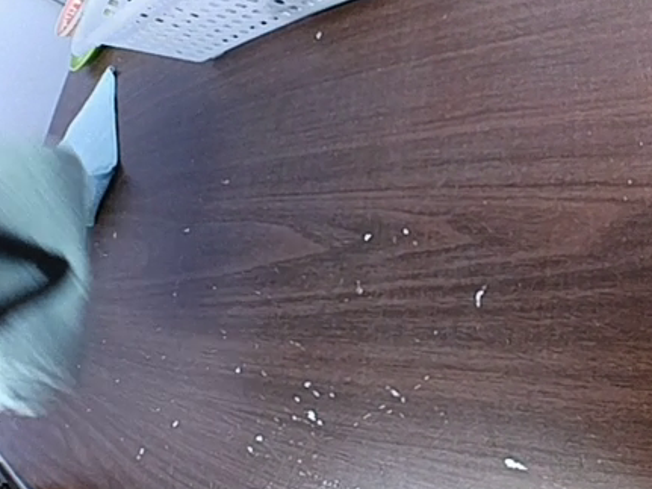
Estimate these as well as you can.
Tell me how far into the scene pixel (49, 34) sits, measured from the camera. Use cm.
76.1 cm.
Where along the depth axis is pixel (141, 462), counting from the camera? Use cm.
33.3 cm.
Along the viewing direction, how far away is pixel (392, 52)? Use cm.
26.8 cm.
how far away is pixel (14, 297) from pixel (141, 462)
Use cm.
16.9 cm.
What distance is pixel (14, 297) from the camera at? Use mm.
226 mm.
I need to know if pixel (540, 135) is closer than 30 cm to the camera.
Yep.
